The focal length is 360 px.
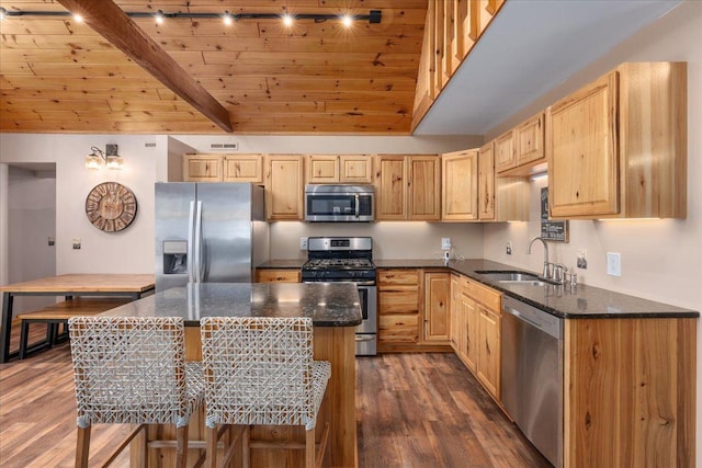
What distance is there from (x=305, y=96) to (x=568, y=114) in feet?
9.77

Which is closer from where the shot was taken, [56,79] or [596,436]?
[596,436]

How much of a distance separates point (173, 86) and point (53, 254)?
386 cm

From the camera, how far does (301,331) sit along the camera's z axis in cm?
145

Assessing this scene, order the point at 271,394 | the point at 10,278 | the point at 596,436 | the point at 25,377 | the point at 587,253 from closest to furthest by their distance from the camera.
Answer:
the point at 271,394 → the point at 596,436 → the point at 587,253 → the point at 25,377 → the point at 10,278

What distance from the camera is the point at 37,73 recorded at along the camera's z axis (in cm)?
409

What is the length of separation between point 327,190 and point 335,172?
0.31 metres

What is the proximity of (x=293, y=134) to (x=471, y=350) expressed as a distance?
3.28 metres

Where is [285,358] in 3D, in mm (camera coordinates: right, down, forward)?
(-260, 499, 1455)

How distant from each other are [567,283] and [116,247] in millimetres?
5064

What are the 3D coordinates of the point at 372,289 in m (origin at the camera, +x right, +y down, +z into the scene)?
(0.23, 0.60, 3.89)

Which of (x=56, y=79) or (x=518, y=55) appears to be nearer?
(x=518, y=55)

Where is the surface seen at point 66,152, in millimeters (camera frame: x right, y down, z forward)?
(-3662, -1044, 4691)

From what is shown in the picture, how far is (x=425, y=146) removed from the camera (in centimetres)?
472

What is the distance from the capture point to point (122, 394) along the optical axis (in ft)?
4.90

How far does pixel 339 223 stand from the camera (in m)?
4.70

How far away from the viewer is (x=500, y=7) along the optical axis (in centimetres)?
188

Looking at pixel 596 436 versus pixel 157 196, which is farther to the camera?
pixel 157 196

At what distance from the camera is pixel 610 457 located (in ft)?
5.83

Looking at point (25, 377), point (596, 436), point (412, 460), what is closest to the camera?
point (596, 436)

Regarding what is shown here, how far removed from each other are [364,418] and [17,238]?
5.57 metres

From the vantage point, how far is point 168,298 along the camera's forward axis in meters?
2.20

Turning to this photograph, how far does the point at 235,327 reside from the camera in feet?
4.73
